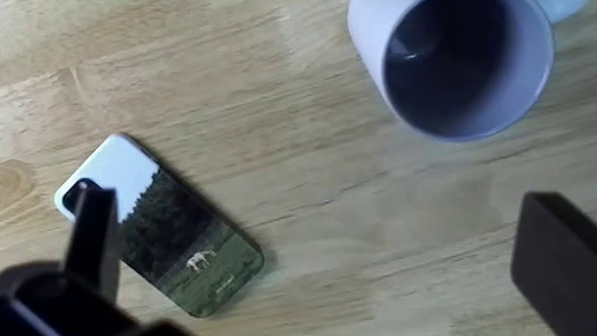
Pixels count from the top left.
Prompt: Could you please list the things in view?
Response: Phone, cup, wooden surface, gripper parts.

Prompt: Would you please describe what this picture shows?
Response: A phone with a landscape picture on its back and a pale cup are on a light wooden surface, with dark gripper parts at the edges of the view.

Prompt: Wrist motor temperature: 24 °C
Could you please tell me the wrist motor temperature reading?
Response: The wrist motor temperature reading is 24 °C.

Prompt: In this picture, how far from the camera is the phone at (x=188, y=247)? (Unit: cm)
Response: 53.1 centimetres.

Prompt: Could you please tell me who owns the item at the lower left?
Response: I'm sorry, but I can't tell who owns it from the photo.

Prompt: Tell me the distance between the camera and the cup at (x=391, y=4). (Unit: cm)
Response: 39.0 centimetres.

